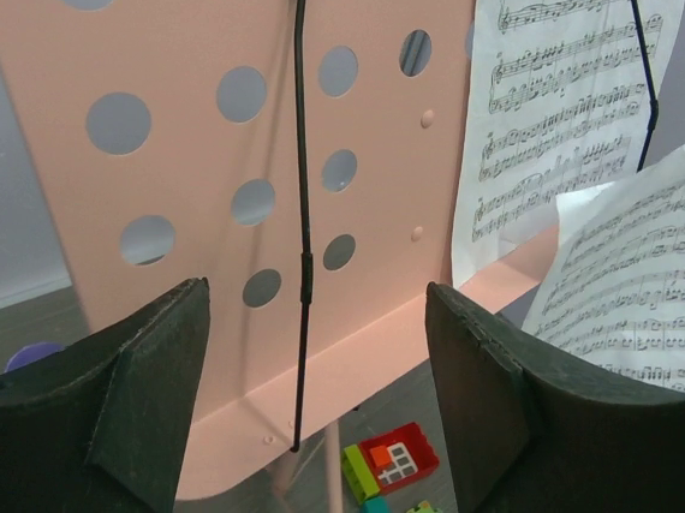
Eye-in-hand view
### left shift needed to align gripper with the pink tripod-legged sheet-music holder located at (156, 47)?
yes

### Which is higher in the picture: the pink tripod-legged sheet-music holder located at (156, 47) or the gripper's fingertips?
the pink tripod-legged sheet-music holder located at (156, 47)

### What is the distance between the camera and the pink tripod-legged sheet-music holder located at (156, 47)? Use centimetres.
15.6

